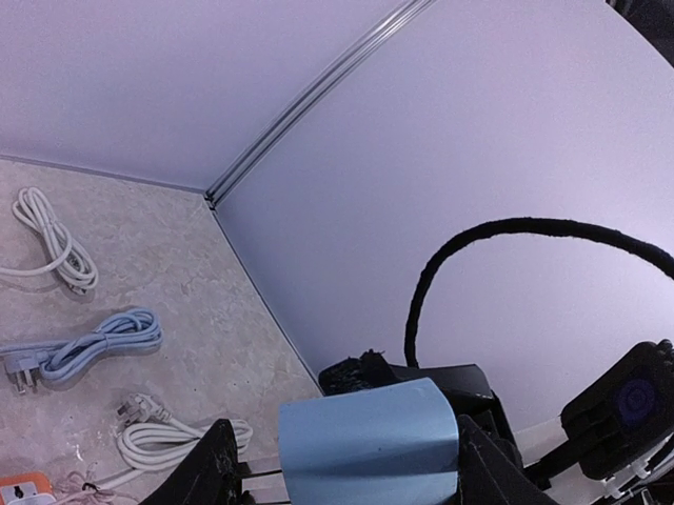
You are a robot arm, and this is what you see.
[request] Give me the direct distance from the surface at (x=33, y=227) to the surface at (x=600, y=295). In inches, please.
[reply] 33.5 inches
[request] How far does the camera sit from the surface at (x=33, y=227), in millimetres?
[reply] 354 millimetres
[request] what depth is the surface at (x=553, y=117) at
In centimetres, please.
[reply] 55.9 centimetres
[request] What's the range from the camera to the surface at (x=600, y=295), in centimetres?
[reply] 52.2 centimetres
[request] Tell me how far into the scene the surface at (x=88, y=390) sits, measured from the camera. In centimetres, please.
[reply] 31.4 centimetres
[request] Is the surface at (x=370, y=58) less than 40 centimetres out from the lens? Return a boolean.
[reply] false
